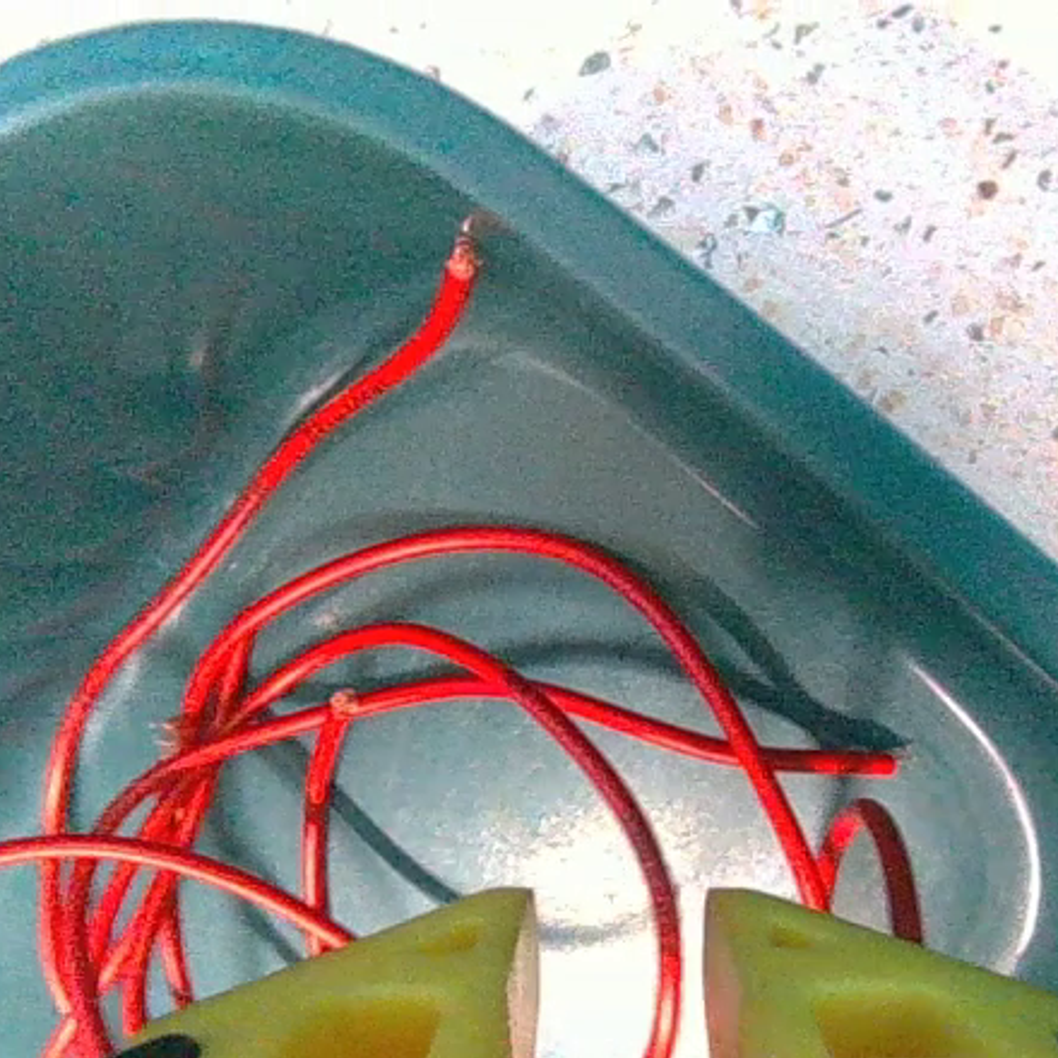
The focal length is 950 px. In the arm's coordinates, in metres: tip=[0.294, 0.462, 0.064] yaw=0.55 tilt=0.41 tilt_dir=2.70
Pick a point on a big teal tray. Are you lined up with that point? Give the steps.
Big teal tray: at (119, 253)
Where the gripper would land: (691, 788)
Offset right in the image ~ -0.053 m
Offset up in the image ~ 0.069 m
Image right, in the arm's axes = (cos(yaw), sin(yaw)) = (cos(0.55), sin(0.55)) = (0.853, 0.523)
Image up, in the arm's axes = (-sin(yaw), cos(yaw)) = (-0.523, 0.853)
Move = offset right * image right + offset up * image up = -0.053 * (0.853, 0.523) + 0.069 * (-0.523, 0.853) = (-0.081, 0.031) m
Target = tip + move = (0.294, 0.462) + (-0.081, 0.031) = (0.213, 0.493) m
Distance to move = sqrt((-0.081)**2 + 0.031**2) = 0.087 m
Lined up (within 0.02 m)? 0.087 >= 0.02, so no
